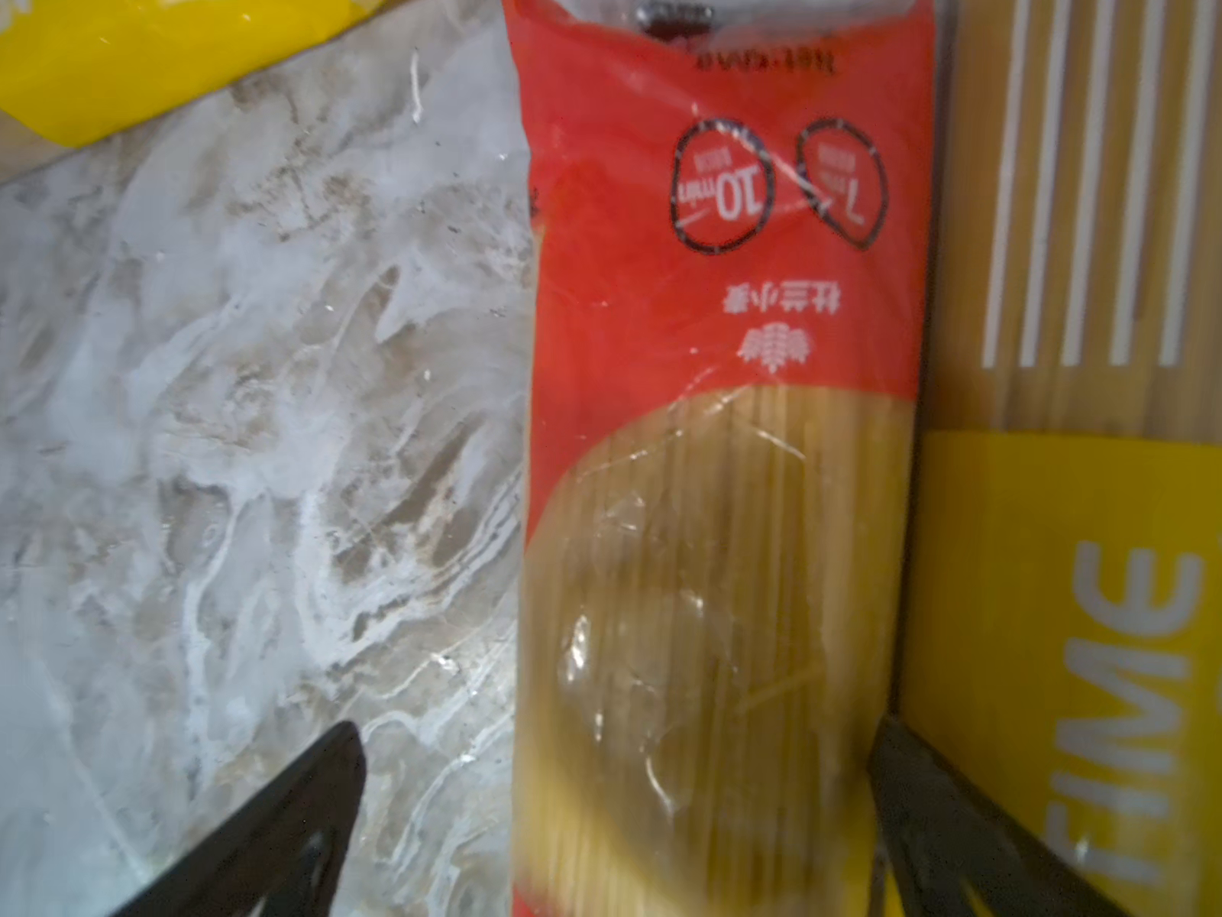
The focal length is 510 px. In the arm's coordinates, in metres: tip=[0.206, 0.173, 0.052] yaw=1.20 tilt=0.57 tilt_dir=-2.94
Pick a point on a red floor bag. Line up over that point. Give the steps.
Red floor bag: at (722, 476)
Going straight down, the gripper lands at: (623, 728)
Error right in the picture ≈ 0.020 m
Error up in the picture ≈ 0.046 m
Picture right, in the arm's axes = (cos(yaw), sin(yaw)) = (cos(1.20), sin(1.20)) = (0.362, 0.932)
Picture up, in the arm's axes = (-sin(yaw), cos(yaw)) = (-0.932, 0.362)
Move = error right · picture right + error up · picture up = 0.020 · (0.362, 0.932) + 0.046 · (-0.932, 0.362) = (-0.036, 0.035) m
Goal = tip + move = (0.206, 0.173) + (-0.036, 0.035) = (0.170, 0.208) m
Distance to move = √((-0.036)² + 0.035²) = 0.050 m
Lined up before moving (within 0.02 m)? 0.050 ≥ 0.02, so no
